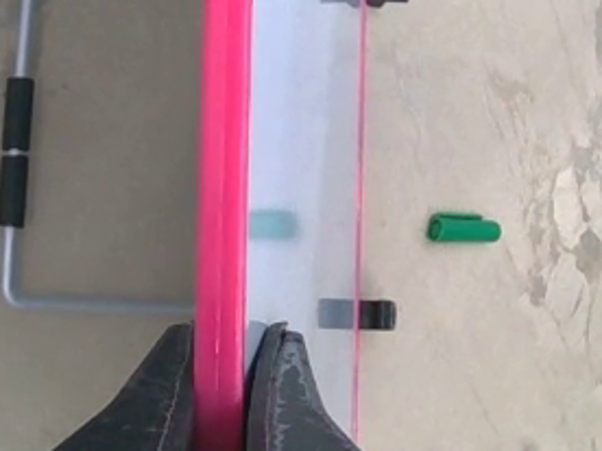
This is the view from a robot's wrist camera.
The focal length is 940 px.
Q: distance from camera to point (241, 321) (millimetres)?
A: 117 millimetres
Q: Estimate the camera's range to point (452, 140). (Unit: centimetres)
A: 46.9 centimetres
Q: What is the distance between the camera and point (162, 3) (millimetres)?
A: 380 millimetres
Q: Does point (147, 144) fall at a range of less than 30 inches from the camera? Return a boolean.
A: true
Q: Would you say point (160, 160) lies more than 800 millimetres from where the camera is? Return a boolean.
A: false
